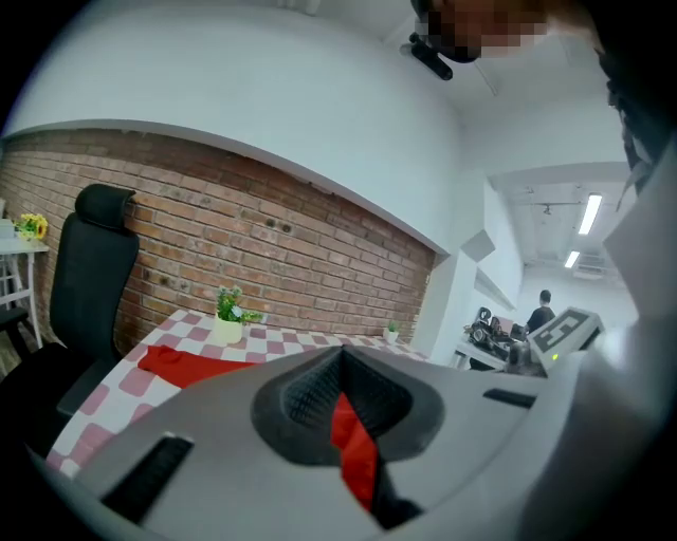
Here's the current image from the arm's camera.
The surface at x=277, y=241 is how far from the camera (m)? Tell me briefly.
Looks like 0.657 m.

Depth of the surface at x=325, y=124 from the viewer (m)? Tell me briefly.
It's 0.539 m away.

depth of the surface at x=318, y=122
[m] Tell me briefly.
It's 0.525 m away.

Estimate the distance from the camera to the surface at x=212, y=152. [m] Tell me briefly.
0.475 m, roughly.

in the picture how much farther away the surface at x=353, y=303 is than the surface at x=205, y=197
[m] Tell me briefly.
Approximately 0.358 m.

